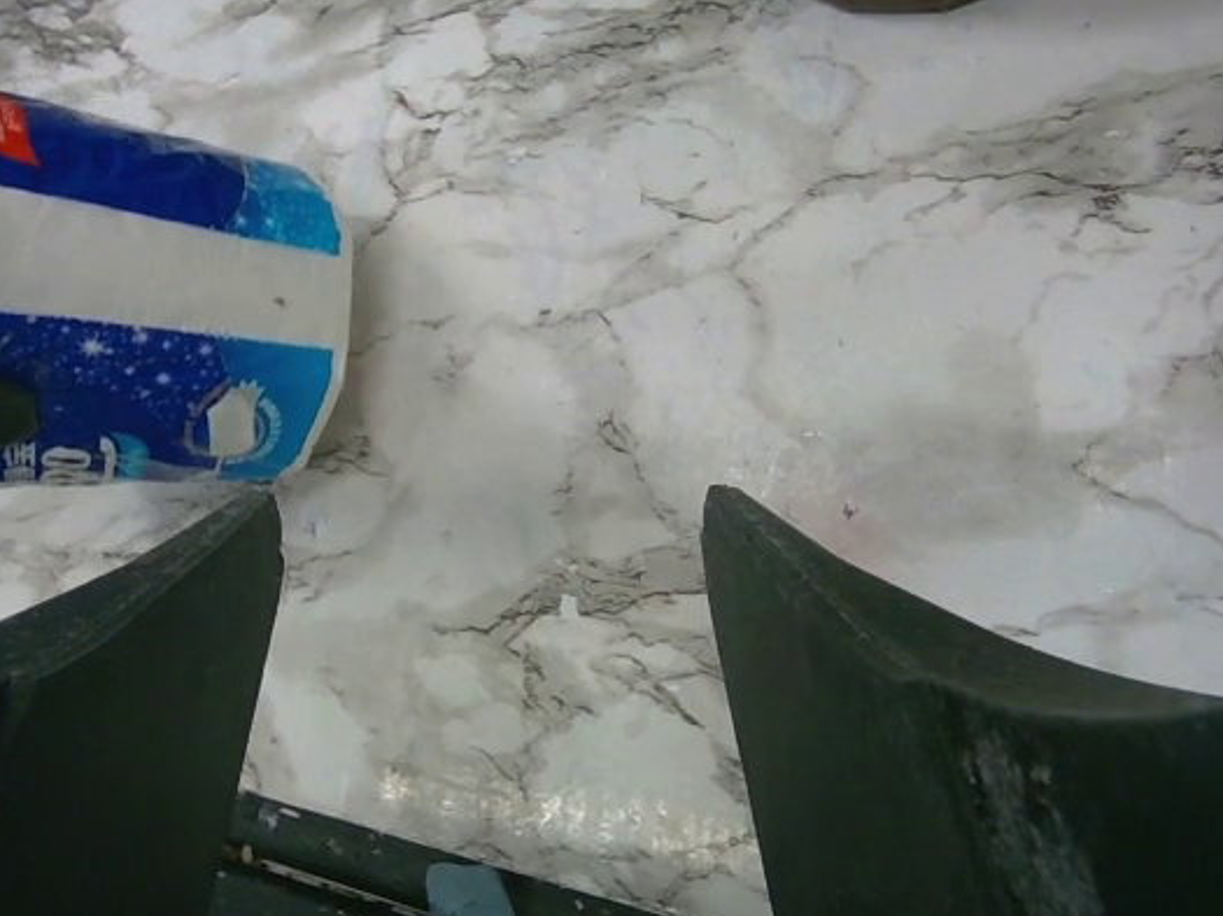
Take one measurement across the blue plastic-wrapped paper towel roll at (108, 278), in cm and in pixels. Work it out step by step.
Actual size ≈ 9.3 cm
Opposite edges: (108, 122), (108, 478)
Apparent size = 478 − 122 = 356 px
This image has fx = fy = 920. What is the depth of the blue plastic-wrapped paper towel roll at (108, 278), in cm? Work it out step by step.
Distance = focal length × actual size / apparent size = 920 × 9.3 / 356 = 24.0 cm
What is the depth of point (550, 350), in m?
0.281
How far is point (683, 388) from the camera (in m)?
0.260
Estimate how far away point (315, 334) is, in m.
0.260
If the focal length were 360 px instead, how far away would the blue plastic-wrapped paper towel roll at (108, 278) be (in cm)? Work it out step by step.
Distance = focal length × actual size / apparent size = 360 × 9.3 / 356 = 9.4 cm
